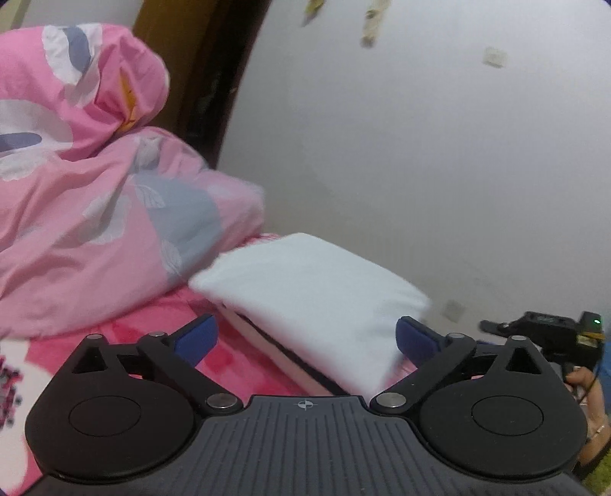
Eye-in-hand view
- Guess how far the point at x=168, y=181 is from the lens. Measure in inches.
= 19.1
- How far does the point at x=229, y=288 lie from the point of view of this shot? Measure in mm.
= 350
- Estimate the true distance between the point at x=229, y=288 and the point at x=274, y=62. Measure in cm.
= 160.0
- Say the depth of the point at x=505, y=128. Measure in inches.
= 33.2
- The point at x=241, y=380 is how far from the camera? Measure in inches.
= 12.4
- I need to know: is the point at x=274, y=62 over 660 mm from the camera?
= Yes.
